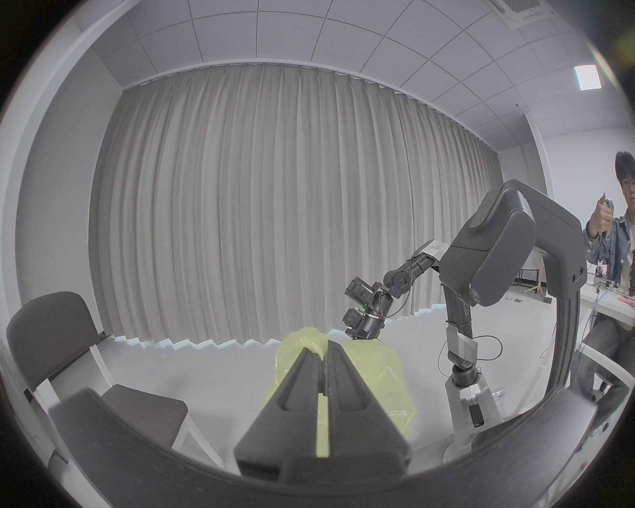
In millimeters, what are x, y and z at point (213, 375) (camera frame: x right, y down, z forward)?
(-747, 863, 952)

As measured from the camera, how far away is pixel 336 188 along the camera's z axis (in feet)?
4.837

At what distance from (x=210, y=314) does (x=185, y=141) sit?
5.042 feet

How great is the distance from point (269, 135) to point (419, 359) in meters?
2.237

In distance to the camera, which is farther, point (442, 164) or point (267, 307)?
point (442, 164)

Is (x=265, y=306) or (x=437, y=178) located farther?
(x=437, y=178)

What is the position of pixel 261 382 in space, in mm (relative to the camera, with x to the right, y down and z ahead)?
(-378, 850, 955)

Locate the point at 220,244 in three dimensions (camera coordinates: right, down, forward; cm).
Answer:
(-81.8, -8.8, 132.4)

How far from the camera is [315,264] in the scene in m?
1.489

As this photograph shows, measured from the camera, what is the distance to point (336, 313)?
156.4 centimetres

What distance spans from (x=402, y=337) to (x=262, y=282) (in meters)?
1.357

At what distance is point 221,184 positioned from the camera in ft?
4.157

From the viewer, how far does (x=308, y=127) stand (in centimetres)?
137.8

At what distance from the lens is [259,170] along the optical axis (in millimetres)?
1318

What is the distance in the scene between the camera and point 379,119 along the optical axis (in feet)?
4.995

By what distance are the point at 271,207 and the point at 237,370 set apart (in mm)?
1293

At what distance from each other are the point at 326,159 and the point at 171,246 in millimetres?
1564

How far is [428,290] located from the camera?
1833 mm

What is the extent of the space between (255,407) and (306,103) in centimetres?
243.8

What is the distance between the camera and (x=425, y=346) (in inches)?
47.84

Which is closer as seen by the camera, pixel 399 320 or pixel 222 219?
pixel 222 219
